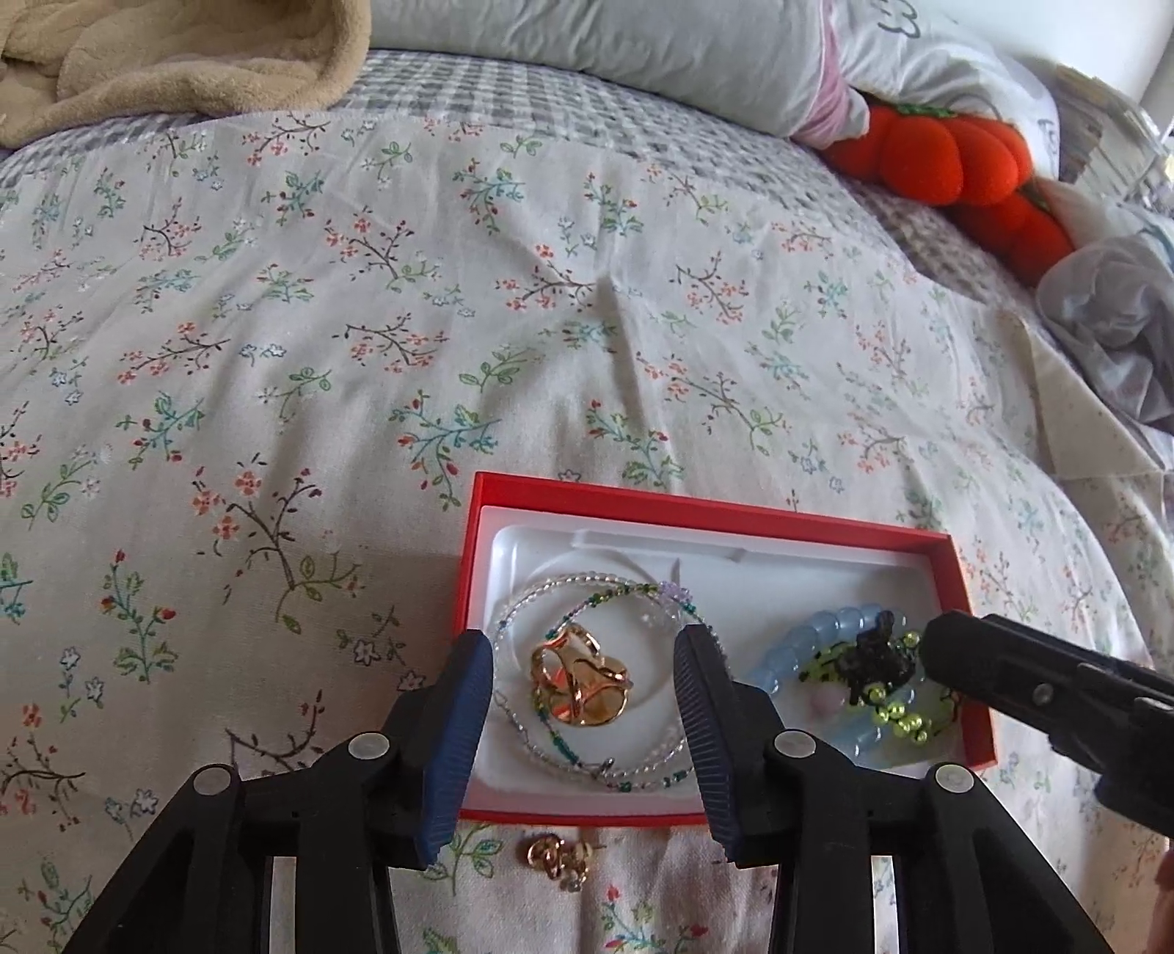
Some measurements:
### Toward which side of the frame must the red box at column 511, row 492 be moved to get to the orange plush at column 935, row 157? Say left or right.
Right.

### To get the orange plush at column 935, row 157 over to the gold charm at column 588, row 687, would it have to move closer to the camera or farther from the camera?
Closer.

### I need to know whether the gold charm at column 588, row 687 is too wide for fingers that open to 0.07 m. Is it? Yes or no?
No.

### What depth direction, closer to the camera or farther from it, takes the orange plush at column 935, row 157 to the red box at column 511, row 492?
Closer.

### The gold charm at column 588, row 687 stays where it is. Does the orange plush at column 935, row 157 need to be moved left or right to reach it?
Left.

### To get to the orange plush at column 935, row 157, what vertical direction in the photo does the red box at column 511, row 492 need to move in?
Up.

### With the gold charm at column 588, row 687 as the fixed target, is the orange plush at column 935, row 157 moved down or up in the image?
Down.

